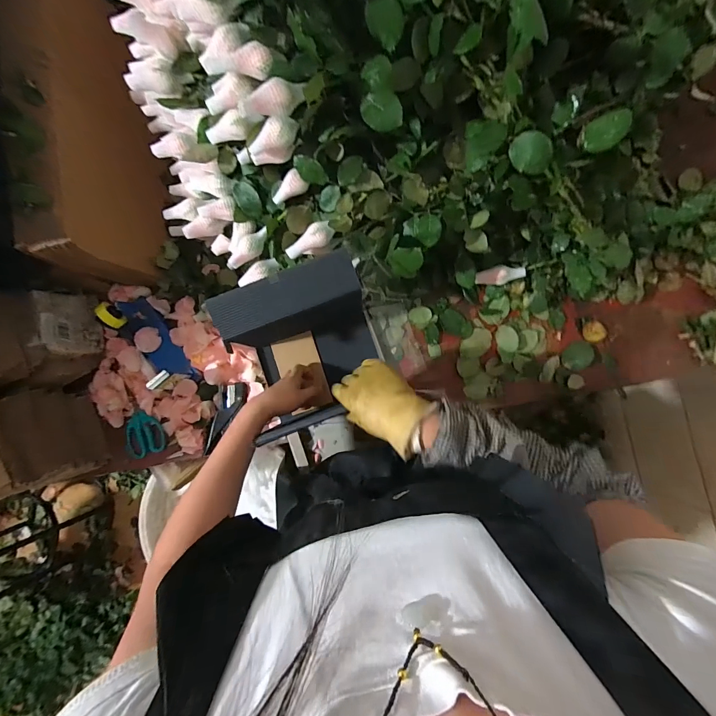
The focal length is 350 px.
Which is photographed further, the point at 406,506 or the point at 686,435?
the point at 686,435

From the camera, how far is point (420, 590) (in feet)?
0.74

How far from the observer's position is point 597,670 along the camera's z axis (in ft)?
0.57

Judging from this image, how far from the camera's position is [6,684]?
1.38m

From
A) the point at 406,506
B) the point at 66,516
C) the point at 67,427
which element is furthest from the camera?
the point at 66,516

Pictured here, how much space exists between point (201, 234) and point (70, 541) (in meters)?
1.61

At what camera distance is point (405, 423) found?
423mm

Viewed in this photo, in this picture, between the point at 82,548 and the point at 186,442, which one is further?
the point at 82,548

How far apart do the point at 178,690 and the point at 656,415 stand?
136.2 centimetres

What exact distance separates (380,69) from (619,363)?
650 millimetres

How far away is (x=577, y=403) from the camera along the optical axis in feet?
4.64

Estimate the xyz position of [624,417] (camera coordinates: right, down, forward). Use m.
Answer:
(0.935, 0.207, 1.242)

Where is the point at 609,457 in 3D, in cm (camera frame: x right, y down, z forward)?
(97.4, 38.5, 137.1)

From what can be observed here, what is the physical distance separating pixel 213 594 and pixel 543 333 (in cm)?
65.0

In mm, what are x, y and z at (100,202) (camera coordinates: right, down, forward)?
(-461, -278, 632)

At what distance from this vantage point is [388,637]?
202 mm

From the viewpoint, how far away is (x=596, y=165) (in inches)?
22.71

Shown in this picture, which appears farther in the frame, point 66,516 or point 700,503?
point 66,516

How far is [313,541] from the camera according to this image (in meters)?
0.27

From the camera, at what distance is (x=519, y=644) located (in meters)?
0.18

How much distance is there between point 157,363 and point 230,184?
358 mm

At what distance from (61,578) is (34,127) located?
1.71 m

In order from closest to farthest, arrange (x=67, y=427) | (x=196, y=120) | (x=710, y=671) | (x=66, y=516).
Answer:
(x=710, y=671) → (x=196, y=120) → (x=67, y=427) → (x=66, y=516)
